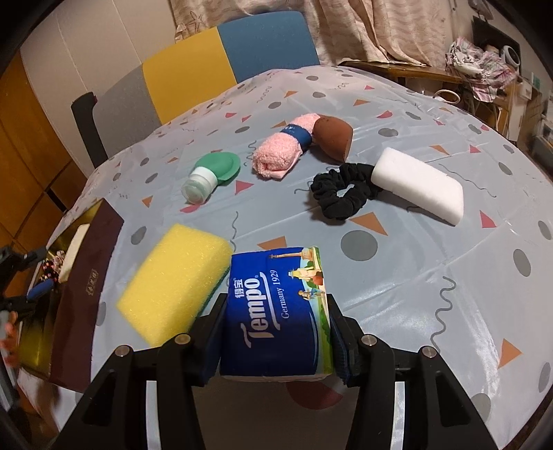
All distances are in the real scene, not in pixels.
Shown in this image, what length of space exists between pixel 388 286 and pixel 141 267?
0.206m

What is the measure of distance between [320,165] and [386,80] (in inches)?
21.94

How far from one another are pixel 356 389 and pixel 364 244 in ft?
0.360

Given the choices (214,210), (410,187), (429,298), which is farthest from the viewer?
(214,210)

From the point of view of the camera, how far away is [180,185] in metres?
0.293

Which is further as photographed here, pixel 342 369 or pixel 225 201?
pixel 225 201

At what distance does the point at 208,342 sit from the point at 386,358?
0.068 metres

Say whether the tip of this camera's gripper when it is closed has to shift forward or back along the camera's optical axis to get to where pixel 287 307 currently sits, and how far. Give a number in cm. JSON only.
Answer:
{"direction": "back", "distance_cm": 3.0}

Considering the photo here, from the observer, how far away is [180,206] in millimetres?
258

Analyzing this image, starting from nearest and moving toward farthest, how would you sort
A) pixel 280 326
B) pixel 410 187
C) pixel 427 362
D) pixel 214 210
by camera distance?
pixel 427 362, pixel 280 326, pixel 410 187, pixel 214 210

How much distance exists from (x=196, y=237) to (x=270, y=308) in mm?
103

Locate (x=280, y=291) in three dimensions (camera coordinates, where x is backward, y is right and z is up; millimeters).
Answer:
(-105, 3, -25)

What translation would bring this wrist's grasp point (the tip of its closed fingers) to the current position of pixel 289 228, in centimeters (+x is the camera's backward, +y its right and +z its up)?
(-6.3, 1.2, 4.9)

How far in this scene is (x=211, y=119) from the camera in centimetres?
48.6

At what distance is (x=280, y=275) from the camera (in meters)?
0.111

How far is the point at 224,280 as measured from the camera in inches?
6.83

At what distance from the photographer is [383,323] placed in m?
0.120

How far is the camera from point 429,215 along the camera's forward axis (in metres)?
0.159

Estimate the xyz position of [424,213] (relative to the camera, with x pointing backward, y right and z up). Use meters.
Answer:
(-0.162, 0.141, 0.027)

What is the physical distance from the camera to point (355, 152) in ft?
0.780

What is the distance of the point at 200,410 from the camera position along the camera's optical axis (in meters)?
0.107

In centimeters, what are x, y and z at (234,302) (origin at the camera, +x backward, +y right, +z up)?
(-10.3, -2.0, -3.0)

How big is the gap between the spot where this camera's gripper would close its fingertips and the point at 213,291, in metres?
0.063

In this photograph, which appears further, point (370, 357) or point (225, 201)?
point (225, 201)

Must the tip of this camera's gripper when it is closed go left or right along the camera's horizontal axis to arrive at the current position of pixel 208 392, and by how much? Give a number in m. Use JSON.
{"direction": "left", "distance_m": 0.047}

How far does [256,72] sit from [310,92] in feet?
1.698
